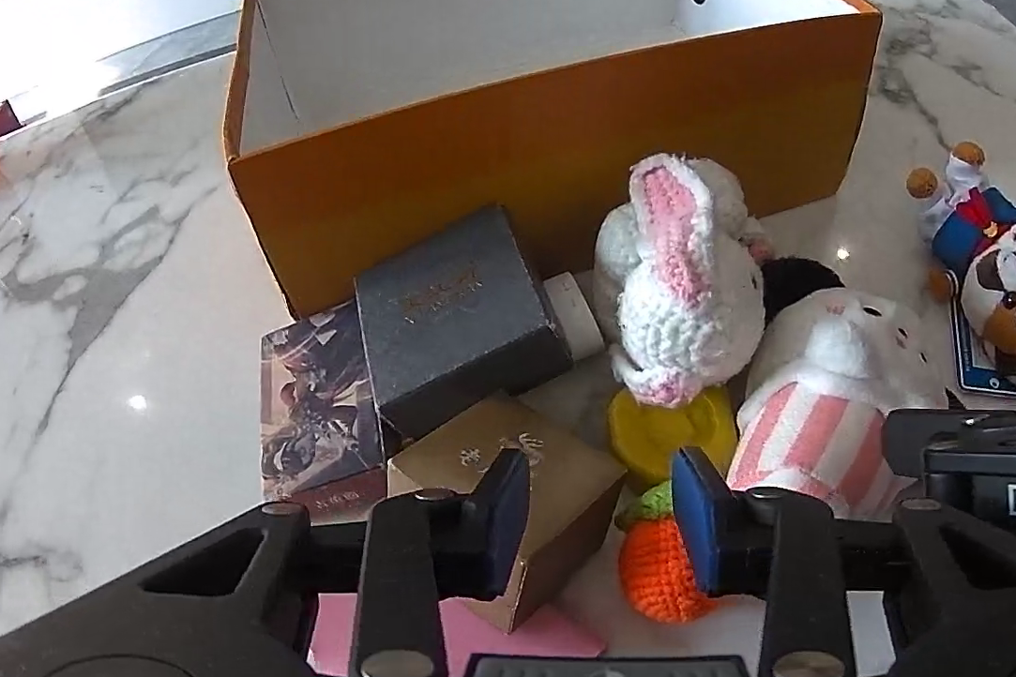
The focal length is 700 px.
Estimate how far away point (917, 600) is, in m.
0.07
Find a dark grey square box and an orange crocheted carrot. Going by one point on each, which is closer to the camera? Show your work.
Dark grey square box: at (454, 320), depth ≈ 25.6 cm
Orange crocheted carrot: at (655, 570), depth ≈ 21.4 cm
Depths: 21.4 < 25.6
Closer: orange crocheted carrot
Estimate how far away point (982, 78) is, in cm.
46.9
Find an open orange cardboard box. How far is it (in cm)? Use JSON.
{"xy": [547, 120], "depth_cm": 27.3}
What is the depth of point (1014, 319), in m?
0.27
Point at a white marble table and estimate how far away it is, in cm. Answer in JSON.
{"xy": [86, 270], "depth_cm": 35.8}
